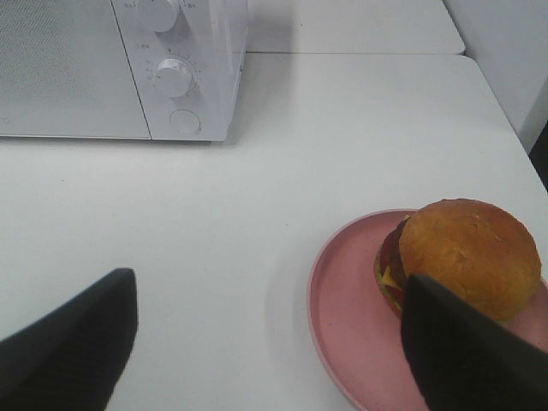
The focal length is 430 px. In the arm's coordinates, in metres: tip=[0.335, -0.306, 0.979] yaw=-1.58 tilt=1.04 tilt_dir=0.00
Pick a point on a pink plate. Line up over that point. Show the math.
Pink plate: pixel (351, 325)
Where the gripper would land: below the picture
Error right in the picture ≈ 0.066 m
Error up in the picture ≈ 0.083 m
Picture right, in the arm's axes = (cos(yaw), sin(yaw)) = (cos(-1.58), sin(-1.58)) = (-0.009, -1.000)
Picture up, in the arm's axes = (-sin(yaw), cos(yaw)) = (1.000, -0.009)
Move = error right · picture right + error up · picture up = 0.066 · (-0.009, -1.000) + 0.083 · (1.000, -0.009) = (0.082, -0.067) m
Target = tip + move = (0.335, -0.306) + (0.082, -0.067) = (0.417, -0.373) m
Distance to move = √(0.082² + (-0.067)²) = 0.106 m
Lined up already (within 0.02 m)? 0.106 ≥ 0.02, so no
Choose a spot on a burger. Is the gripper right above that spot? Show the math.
Burger: pixel (467, 256)
Where the gripper would land: below the picture
Error right in the picture ≈ 0.135 m
Error up in the picture ≈ 0.097 m
Picture right, in the arm's axes = (cos(yaw), sin(yaw)) = (cos(-1.58), sin(-1.58)) = (-0.009, -1.000)
Picture up, in the arm's axes = (-sin(yaw), cos(yaw)) = (1.000, -0.009)
Move = error right · picture right + error up · picture up = 0.135 · (-0.009, -1.000) + 0.097 · (1.000, -0.009) = (0.096, -0.136) m
Target = tip + move = (0.335, -0.306) + (0.096, -0.136) = (0.431, -0.442) m
Distance to move = √(0.096² + (-0.136)²) = 0.166 m
Lined up (within 0.02 m)? 0.166 ≥ 0.02, so no
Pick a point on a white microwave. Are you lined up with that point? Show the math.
White microwave: pixel (128, 68)
Where the gripper would land: below the picture
Error right in the picture ≈ -0.148 m
Error up in the picture ≈ 0.335 m
Picture right, in the arm's axes = (cos(yaw), sin(yaw)) = (cos(-1.58), sin(-1.58)) = (-0.009, -1.000)
Picture up, in the arm's axes = (-sin(yaw), cos(yaw)) = (1.000, -0.009)
Move = error right · picture right + error up · picture up = -0.148 · (-0.009, -1.000) + 0.335 · (1.000, -0.009) = (0.336, 0.145) m
Target = tip + move = (0.335, -0.306) + (0.336, 0.145) = (0.671, -0.161) m
Distance to move = √(0.336² + 0.145²) = 0.366 m
Lined up (within 0.02 m)? 0.366 ≥ 0.02, so no
